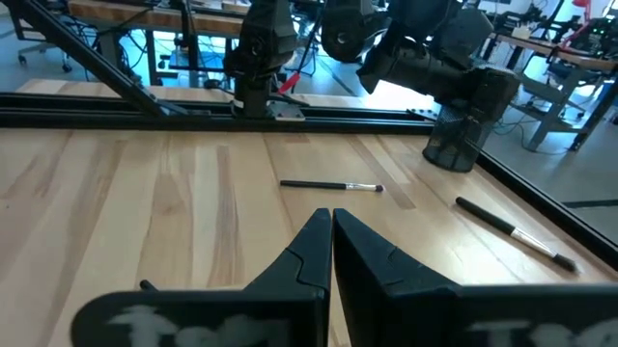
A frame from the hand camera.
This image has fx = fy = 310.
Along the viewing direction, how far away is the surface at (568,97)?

~102.2 inches

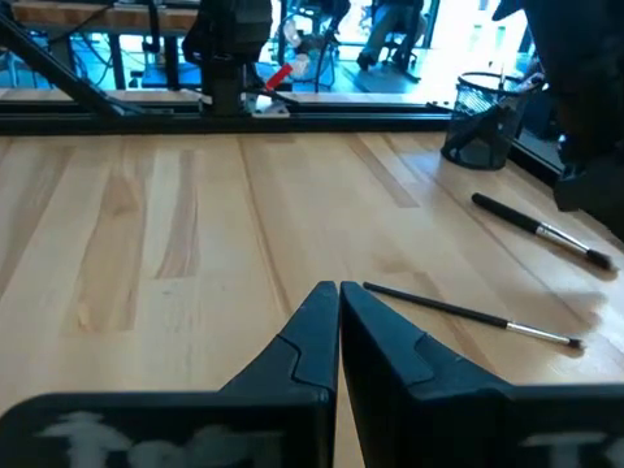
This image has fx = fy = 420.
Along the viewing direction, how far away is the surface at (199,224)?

~14.5 inches

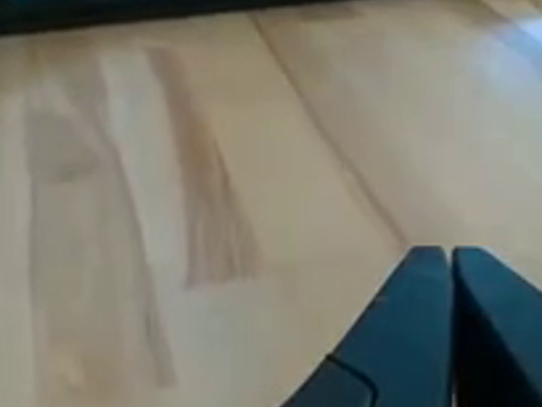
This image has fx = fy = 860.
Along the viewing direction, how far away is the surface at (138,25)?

~21.8 inches

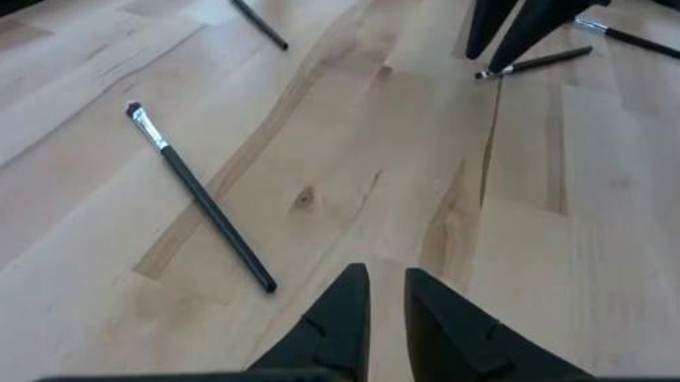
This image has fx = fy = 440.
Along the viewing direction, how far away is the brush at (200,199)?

~8.0 inches

